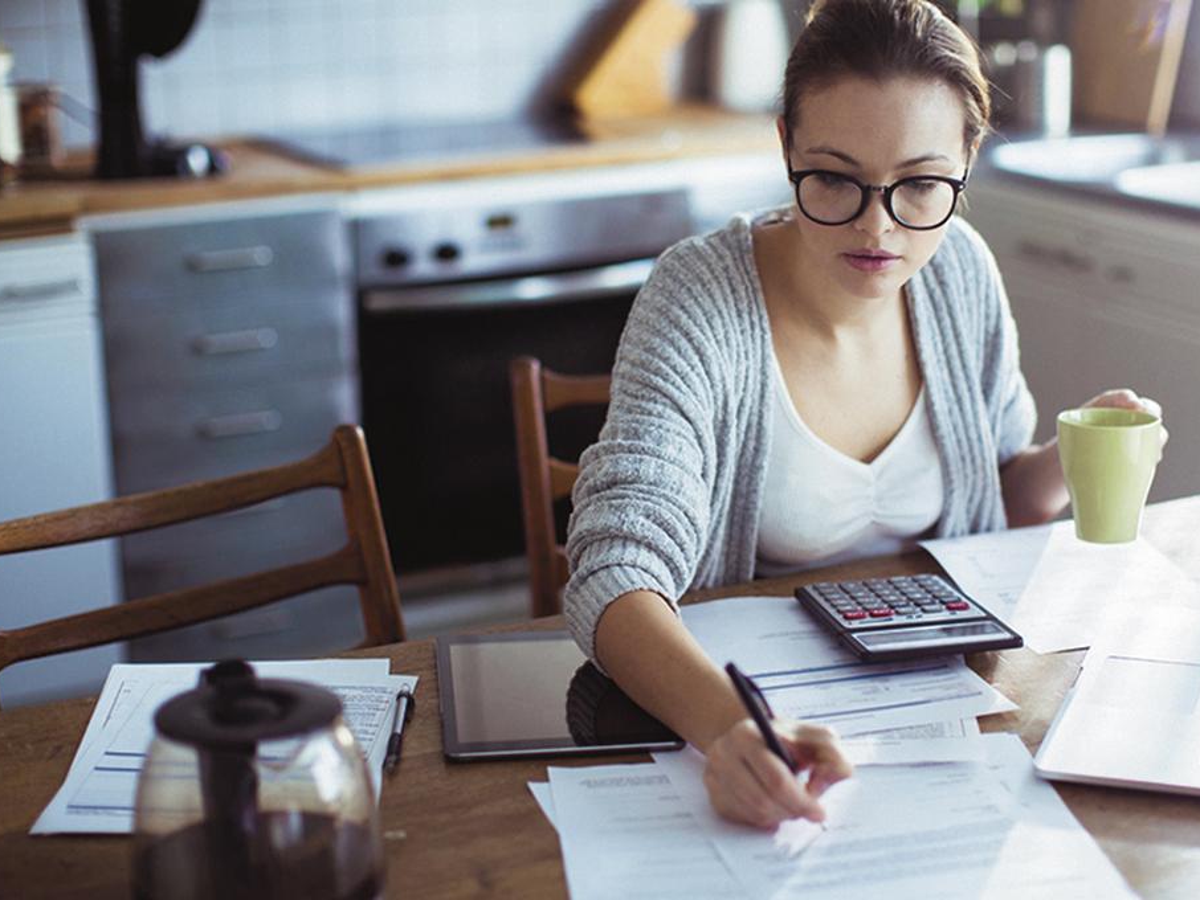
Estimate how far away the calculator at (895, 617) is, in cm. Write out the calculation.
Opposite edges: (795, 592), (1022, 644)
Physical span parallel to the image plane ≈ 19.1 cm
Span in the image = √((1022 - 795)² + (644 - 592)²) = 233 px
Focal length ≈ 1760 px
Depth = focal length × physical span / span in the image = 1760 × 19.1 / 233 = 144.3 cm
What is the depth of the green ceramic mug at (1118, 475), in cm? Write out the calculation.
Opposite edges: (1111, 406), (1111, 544)
Physical span parallel to the image plane ≈ 11.7 cm
Span in the image = 544 - 406 = 138 px
Depth = focal length × physical span / span in the image = 1760 × 11.7 / 138 = 149.2 cm
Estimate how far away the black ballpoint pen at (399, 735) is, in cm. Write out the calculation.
Opposite edges: (406, 690), (391, 770)
Physical span parallel to the image plane ≈ 6.1 cm
Span in the image = √((406 - 391)² + (770 - 690)²) = 81 px
Depth = focal length × physical span / span in the image = 1760 × 6.1 / 81 = 132.5 cm
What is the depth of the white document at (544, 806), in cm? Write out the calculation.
Opposite edges: (542, 781), (552, 827)
Physical span parallel to the image plane ≈ 3.3 cm
Span in the image = √((552 - 542)² + (827 - 781)²) = 47 px
Depth = focal length × physical span / span in the image = 1760 × 3.3 / 47 = 123.6 cm
